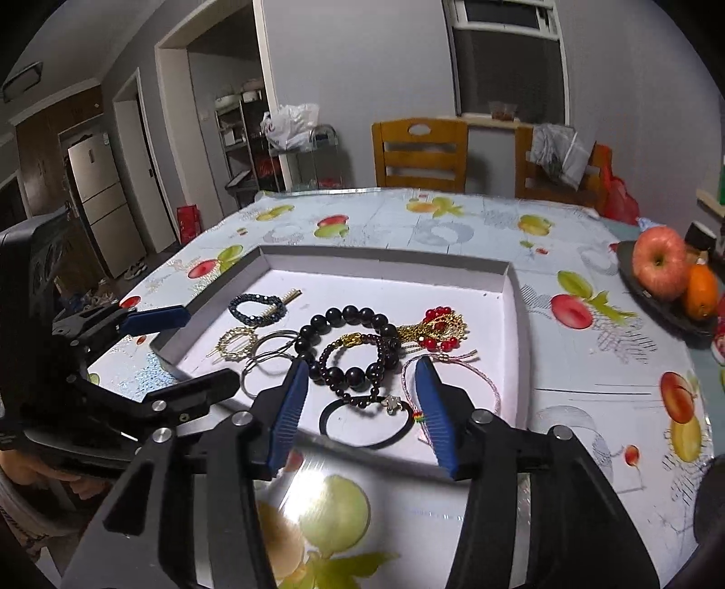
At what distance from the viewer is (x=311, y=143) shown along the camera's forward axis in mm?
1059

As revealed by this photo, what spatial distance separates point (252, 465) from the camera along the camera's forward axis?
0.06 metres

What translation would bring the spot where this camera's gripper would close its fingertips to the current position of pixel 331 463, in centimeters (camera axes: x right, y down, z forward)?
(-1.8, 6.6, 2.2)

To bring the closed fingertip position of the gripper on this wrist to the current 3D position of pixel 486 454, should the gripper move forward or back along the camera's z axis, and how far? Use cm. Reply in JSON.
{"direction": "back", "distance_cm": 6.9}

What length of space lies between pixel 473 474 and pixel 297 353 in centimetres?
18.6

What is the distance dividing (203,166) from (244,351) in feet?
8.20

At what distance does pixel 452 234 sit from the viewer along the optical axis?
14.71 inches

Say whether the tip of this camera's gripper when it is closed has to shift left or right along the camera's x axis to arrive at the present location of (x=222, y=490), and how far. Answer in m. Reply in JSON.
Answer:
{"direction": "left", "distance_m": 0.033}

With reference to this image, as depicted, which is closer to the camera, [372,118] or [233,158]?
[372,118]

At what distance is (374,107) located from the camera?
1.06m

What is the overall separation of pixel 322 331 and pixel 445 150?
3.591 feet

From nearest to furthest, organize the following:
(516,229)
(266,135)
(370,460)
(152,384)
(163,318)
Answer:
(370,460) → (163,318) → (152,384) → (516,229) → (266,135)

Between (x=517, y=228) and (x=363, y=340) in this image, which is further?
(x=517, y=228)

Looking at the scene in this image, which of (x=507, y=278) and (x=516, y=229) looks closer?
(x=507, y=278)

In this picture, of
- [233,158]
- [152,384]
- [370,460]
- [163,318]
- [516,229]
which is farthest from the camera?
[233,158]

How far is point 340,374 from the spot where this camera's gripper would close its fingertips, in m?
0.07

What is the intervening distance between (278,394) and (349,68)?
1.41 metres

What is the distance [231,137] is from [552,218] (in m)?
2.62

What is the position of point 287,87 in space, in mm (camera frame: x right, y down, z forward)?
(-374, -1098, 1120)

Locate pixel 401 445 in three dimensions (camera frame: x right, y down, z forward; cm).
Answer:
(2.6, 9.2, 15.4)

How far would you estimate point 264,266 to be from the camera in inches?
13.57

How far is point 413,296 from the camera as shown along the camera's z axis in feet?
0.88

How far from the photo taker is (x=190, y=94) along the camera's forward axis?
62.22 inches

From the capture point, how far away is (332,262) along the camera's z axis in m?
0.31

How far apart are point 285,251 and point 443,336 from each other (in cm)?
21.0

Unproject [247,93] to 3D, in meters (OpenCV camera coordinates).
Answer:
(-1.004, -1.820, 1.851)

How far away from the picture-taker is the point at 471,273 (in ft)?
0.83
